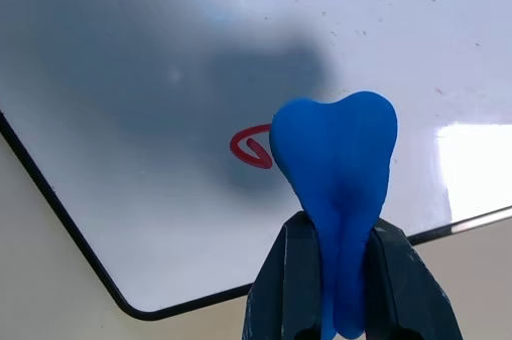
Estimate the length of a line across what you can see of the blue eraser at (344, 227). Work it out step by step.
Physical span ≈ 6.6 cm
Edges: (330, 103), (358, 336)
Span in the image = sqrt((358 - 330)^2 + (336 - 103)^2) = 235 px
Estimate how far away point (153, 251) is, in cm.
17.8
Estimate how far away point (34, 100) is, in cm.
15.3
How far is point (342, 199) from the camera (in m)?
0.105
